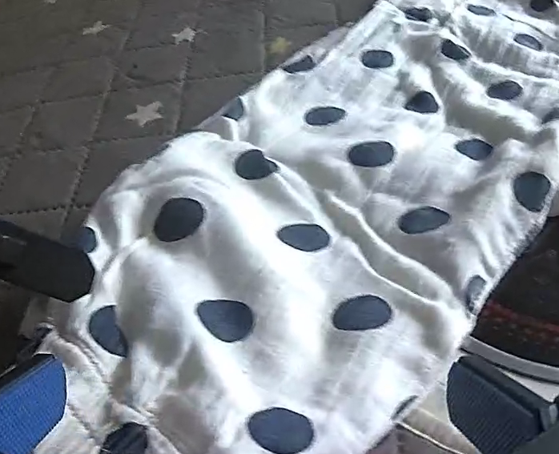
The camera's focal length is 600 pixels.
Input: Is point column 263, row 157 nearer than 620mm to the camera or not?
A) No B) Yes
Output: B)
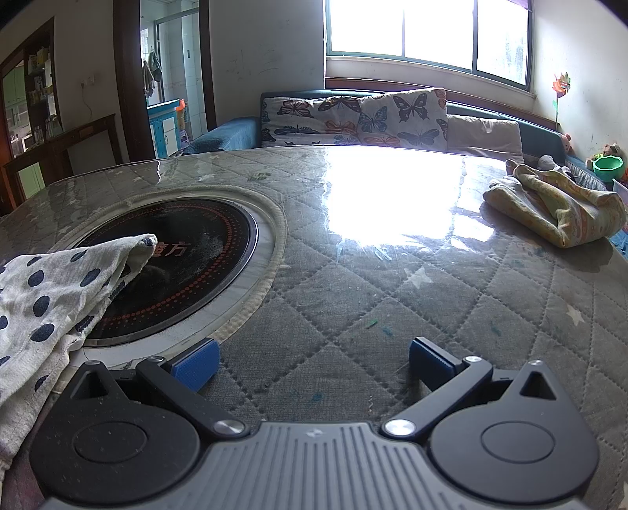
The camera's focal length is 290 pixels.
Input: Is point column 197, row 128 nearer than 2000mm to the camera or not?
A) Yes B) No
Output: B)
